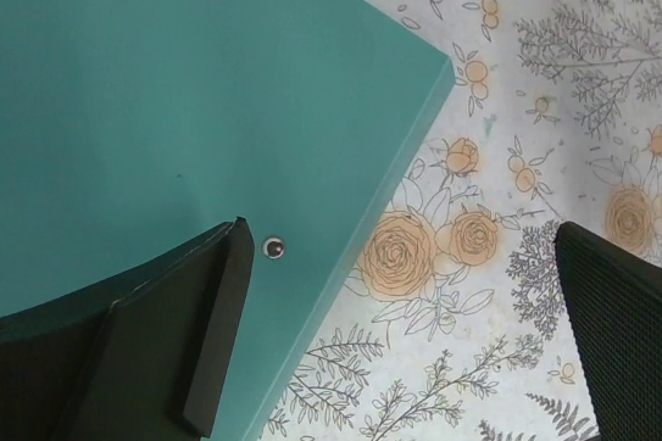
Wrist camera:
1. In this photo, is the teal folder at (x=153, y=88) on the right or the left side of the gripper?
left
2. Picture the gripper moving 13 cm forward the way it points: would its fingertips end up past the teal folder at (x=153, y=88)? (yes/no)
Yes
